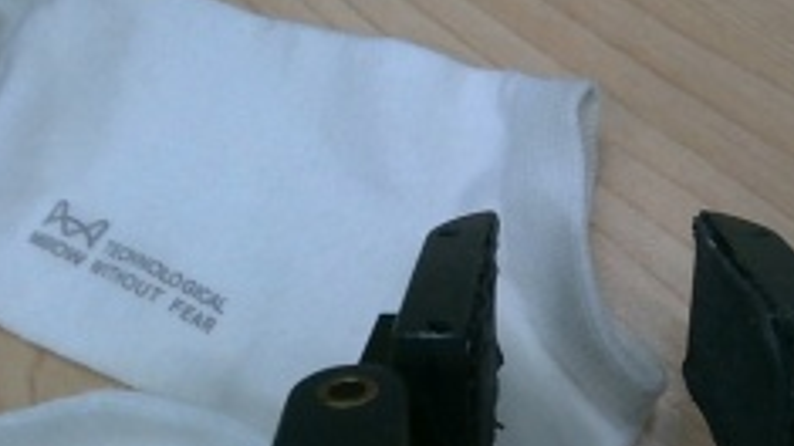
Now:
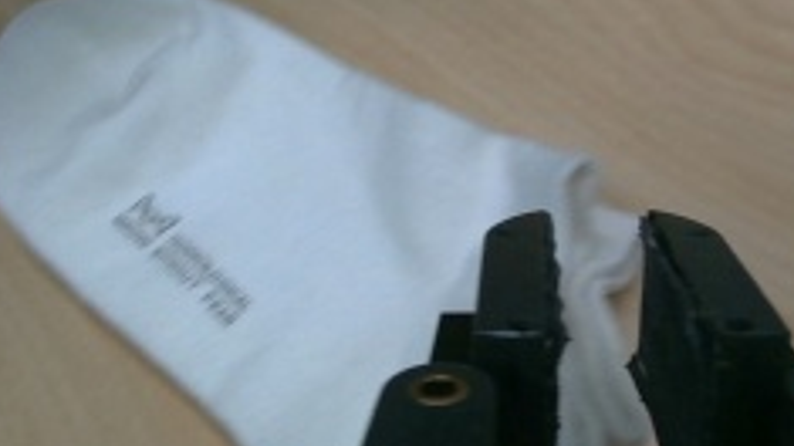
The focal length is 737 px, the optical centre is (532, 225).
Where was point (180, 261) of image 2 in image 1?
moved
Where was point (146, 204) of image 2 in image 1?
moved
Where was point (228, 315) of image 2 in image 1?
moved
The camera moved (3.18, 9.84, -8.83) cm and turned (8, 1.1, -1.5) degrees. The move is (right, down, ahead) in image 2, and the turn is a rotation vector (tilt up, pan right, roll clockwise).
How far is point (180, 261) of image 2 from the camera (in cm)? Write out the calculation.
Same point in image 1: it moved, so can't triangulate
Depth by eye ≈ 16.6 cm
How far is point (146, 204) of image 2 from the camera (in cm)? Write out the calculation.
Same point in image 1: it moved, so can't triangulate
Depth by eye ≈ 17.5 cm
